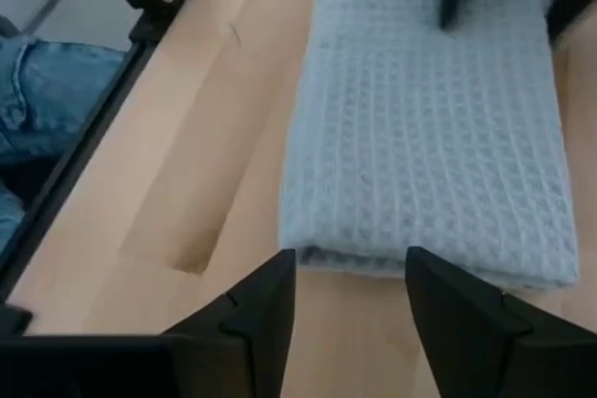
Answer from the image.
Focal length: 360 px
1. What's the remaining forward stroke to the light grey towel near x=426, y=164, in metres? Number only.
0.048
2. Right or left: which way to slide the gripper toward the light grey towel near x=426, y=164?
right
